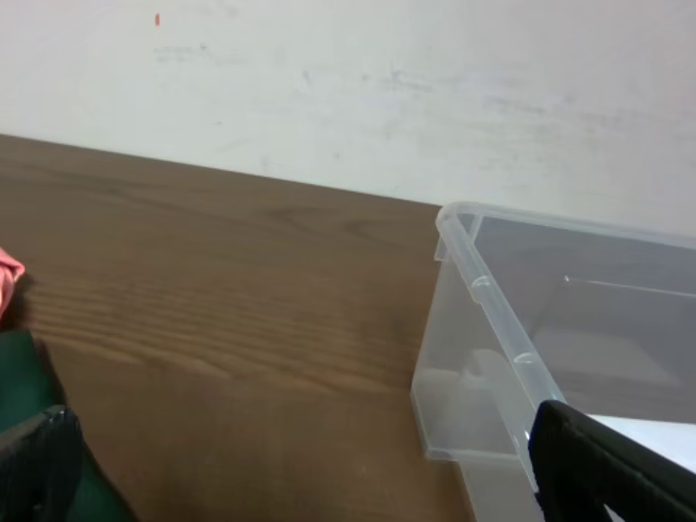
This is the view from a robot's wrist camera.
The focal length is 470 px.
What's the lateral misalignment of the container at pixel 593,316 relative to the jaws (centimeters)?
Right 20.7cm
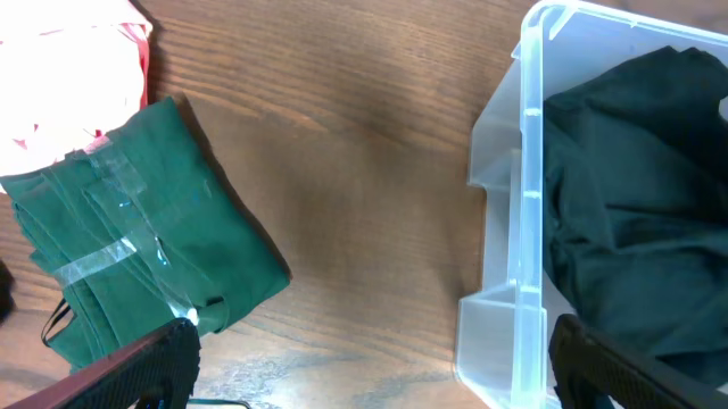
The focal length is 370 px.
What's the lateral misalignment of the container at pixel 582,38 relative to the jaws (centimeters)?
Right 14.0cm
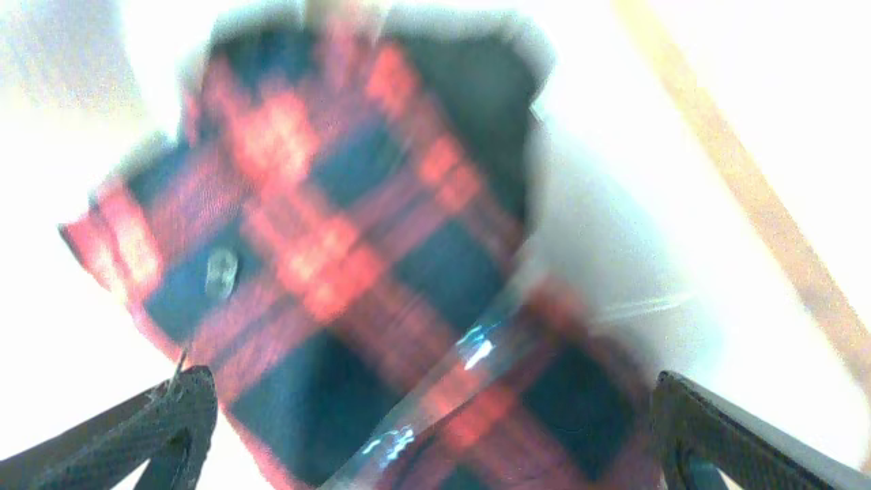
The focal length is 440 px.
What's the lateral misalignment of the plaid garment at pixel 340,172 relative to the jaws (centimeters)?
Left 4.2cm
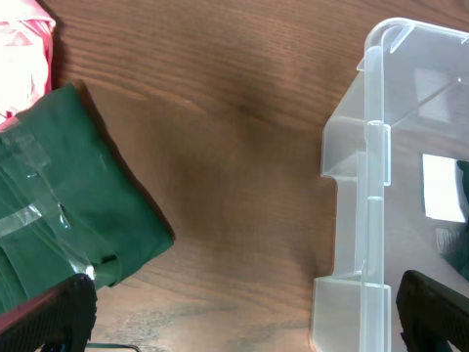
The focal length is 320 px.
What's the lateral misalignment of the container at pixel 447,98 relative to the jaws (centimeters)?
Right 19.7cm
